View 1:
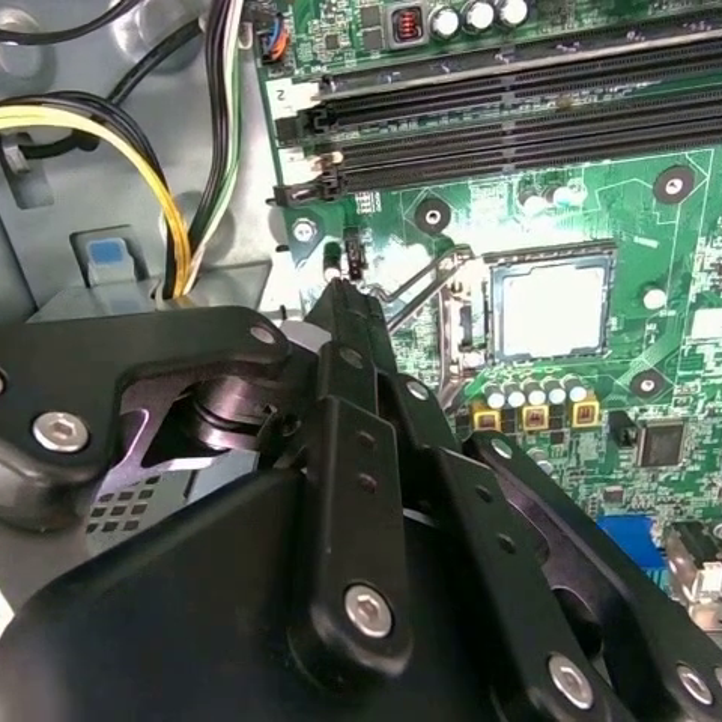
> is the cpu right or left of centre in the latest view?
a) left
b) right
b)
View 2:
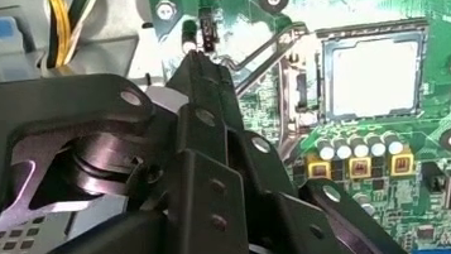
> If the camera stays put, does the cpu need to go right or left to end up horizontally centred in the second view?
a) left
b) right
a)
